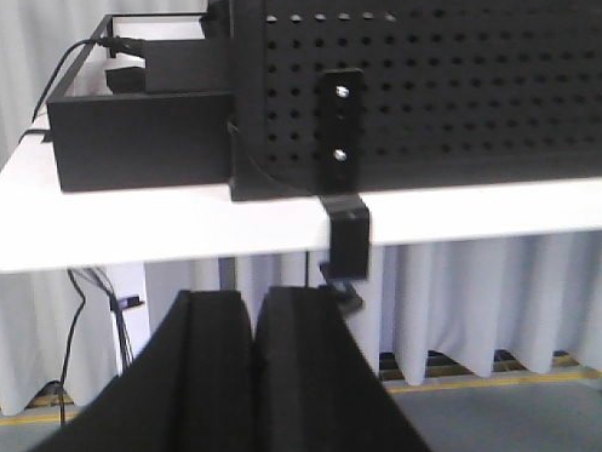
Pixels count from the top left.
At what distance from the camera does the black box at (141, 136) appear (mm)? No need to be exact. Answer: About 424mm from the camera.
Any idea how far the black clamp bracket at (343, 186) is from the black box at (141, 136) (mm)? No need to be exact. Answer: Estimated: 152mm.
How far back from the lens is the black clamp bracket at (343, 186) (mm)? No need to be exact. Answer: Looks like 433mm.
Using depth, how far is the surface at (238, 131) from the surface at (23, 434) (mm)? No need to be exact. Answer: Around 1193mm, point to point.
How far apart are the surface at (454, 92) and the surface at (286, 210) in real space, point to point (mm)? No need to be exact. Answer: Best guess: 142mm.
How far away does the surface at (286, 210) sit from the point where this was shot (mm)? No need to be exact. Answer: Estimated at 424mm.
How much farther than the surface at (454, 92) is the surface at (23, 434) from the camera (mm)? No need to be exact. Answer: Depth difference is 896mm.
